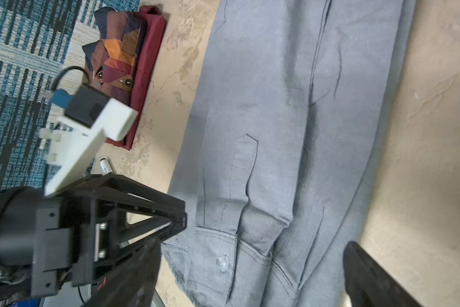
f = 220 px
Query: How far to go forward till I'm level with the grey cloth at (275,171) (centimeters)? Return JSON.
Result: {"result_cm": 10.1}
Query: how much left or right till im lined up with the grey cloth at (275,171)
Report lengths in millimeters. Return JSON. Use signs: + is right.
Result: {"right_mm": 24}
